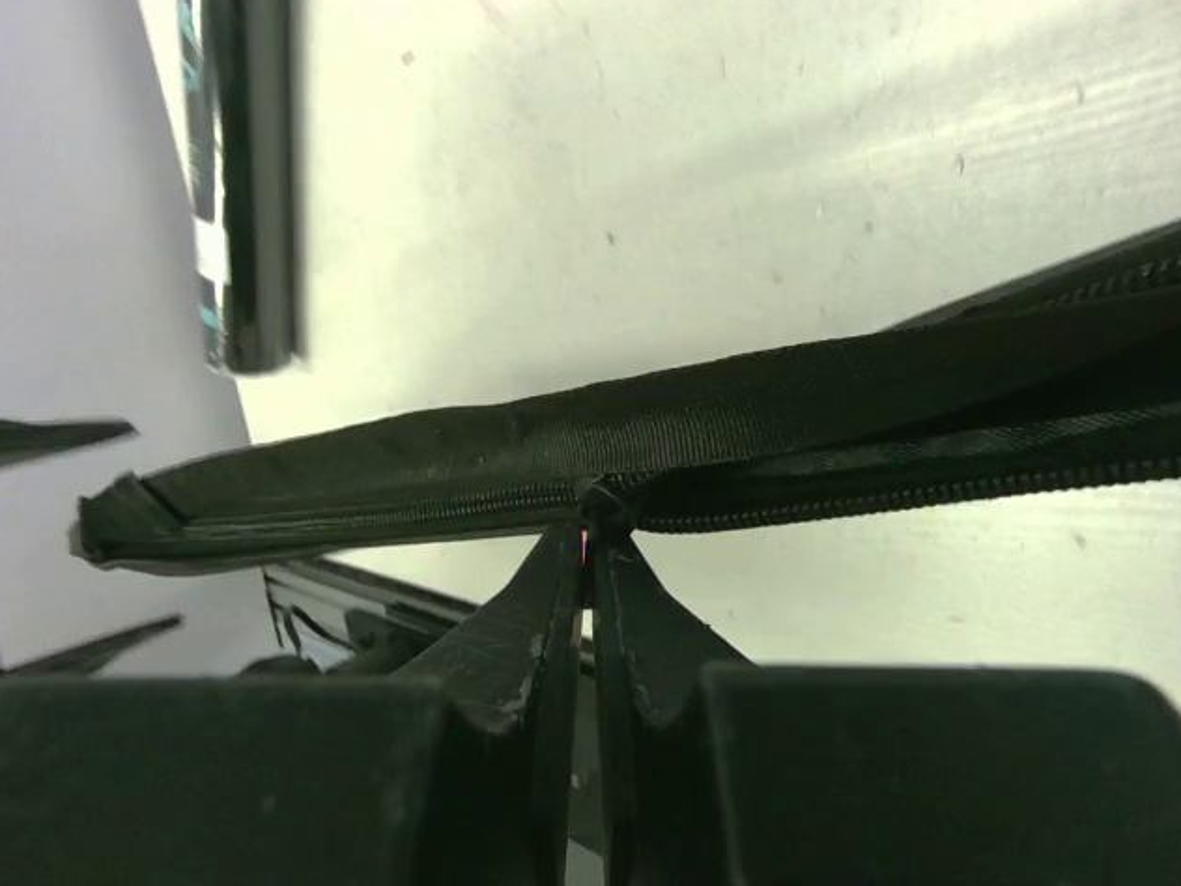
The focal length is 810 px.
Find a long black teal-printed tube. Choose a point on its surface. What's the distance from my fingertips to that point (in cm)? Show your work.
Where the fingertips would meet: pixel (584, 535), depth: about 14.9 cm
Long black teal-printed tube: pixel (230, 264), depth: about 57.9 cm
Forward = object depth - fingertip depth = 57.9 - 14.9 = 43.0 cm
Right of the fingertips: about -26.3 cm
Down from the fingertips: about -14.1 cm
Distance = sqrt(forward^2 + right^2 + down^2) = sqrt(43.0^2 + (-26.3)^2 + (-14.1)^2) = 52.3 cm
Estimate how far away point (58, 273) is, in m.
0.70
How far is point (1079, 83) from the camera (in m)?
0.24
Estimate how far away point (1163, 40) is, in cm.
22.0
